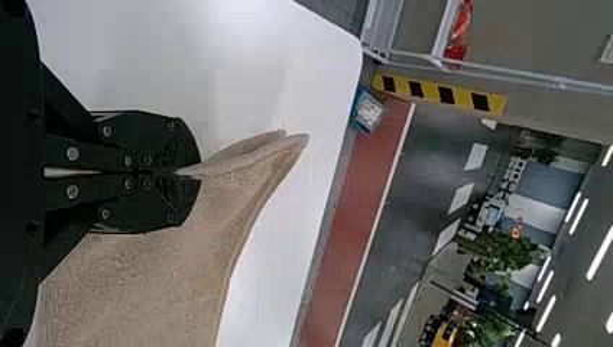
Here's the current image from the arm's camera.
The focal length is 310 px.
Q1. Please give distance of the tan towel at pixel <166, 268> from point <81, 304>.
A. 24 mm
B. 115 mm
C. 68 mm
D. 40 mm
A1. C

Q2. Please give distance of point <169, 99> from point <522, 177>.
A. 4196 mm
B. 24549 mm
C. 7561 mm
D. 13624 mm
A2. D

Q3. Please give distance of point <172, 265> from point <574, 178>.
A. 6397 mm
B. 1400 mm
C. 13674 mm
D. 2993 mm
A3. C

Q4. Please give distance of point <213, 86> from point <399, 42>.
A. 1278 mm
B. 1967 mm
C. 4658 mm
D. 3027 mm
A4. B

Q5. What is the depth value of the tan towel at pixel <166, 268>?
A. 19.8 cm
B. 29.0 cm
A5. B

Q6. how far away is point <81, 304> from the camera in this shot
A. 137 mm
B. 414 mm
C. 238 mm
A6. C

